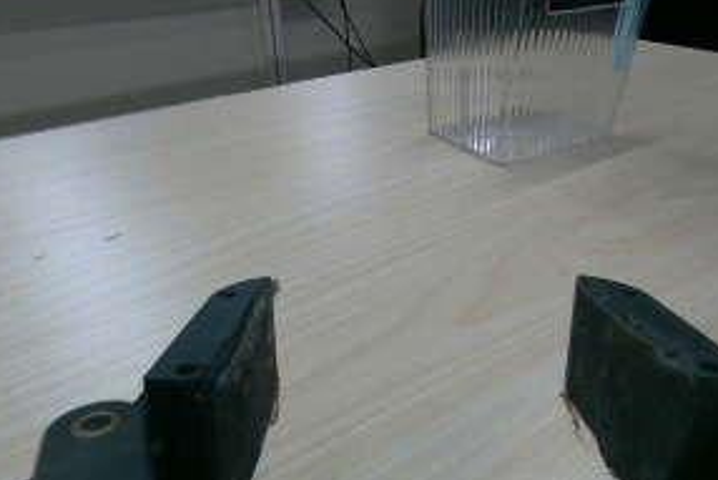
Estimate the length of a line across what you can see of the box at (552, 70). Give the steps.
Real span ≈ 12.2 cm
Opposite edges: (428, 70), (628, 70)
Span in the image = 628 − 428 = 200 px
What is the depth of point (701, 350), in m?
0.071
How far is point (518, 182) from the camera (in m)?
0.307
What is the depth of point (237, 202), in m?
0.291
